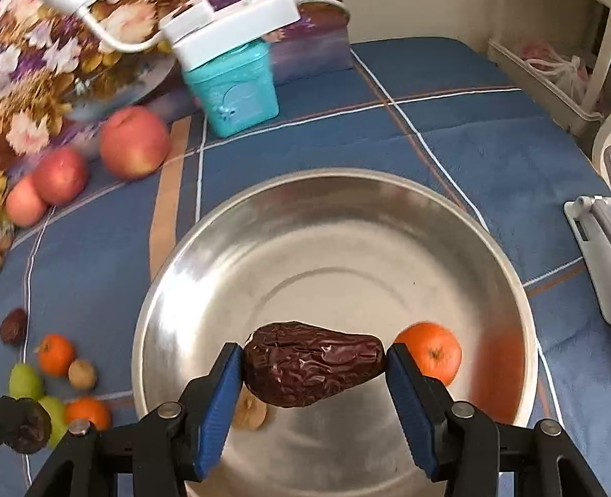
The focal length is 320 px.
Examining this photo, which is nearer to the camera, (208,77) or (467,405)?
(467,405)

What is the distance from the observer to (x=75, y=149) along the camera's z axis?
0.981 ft

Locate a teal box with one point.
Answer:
(237, 88)

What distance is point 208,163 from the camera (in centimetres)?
27.4

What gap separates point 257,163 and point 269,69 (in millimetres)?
94

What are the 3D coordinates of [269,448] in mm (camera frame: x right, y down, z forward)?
(-21, 112, 151)

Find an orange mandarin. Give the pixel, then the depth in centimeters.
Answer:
(432,353), 13.6 centimeters

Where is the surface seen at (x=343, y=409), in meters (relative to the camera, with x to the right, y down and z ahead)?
(0.021, 0.089, 0.158)

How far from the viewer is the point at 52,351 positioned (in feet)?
0.588

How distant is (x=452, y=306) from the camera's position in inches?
6.83

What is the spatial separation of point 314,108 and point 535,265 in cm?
24.4

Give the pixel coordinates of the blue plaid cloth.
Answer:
(494, 131)

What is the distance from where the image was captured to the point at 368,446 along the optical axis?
5.70 inches

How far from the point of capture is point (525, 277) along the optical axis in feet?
0.571

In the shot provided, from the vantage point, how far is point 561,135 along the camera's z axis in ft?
0.776

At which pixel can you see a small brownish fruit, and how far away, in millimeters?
(252, 413), 149 millimeters

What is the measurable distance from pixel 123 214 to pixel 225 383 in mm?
240

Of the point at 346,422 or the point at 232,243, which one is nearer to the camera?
the point at 346,422

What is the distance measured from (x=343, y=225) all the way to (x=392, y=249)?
38mm

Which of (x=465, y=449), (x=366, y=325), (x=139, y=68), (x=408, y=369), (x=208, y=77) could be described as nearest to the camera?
(x=465, y=449)

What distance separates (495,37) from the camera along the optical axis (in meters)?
0.341
